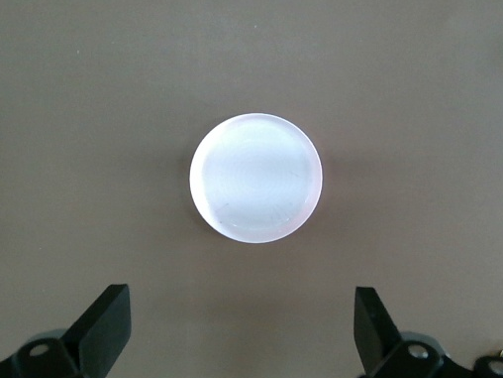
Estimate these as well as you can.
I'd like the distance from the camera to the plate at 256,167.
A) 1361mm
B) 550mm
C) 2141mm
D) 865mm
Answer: B) 550mm
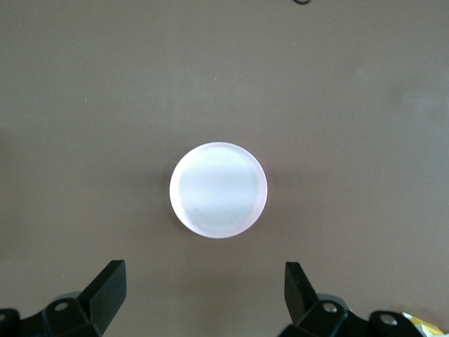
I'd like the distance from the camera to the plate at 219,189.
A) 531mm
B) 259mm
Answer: A) 531mm
